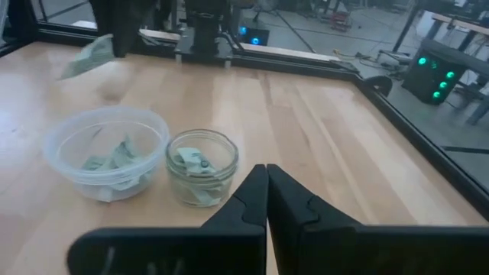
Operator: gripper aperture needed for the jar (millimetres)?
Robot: 63mm.
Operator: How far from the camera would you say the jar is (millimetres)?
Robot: 228mm.
